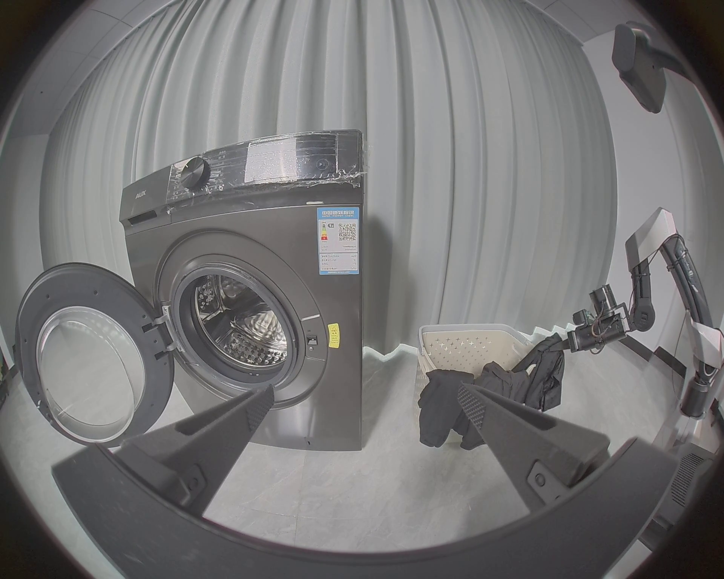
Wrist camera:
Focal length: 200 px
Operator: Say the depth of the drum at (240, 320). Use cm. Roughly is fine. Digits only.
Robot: 69
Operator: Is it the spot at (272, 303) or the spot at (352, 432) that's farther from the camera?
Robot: spot at (352, 432)
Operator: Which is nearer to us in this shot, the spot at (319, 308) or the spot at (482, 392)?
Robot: spot at (482, 392)
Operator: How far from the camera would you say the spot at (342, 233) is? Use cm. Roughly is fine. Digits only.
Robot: 31
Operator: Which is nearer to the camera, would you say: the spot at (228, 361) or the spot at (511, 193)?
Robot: spot at (228, 361)
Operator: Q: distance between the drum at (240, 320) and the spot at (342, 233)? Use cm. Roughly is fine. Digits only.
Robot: 62
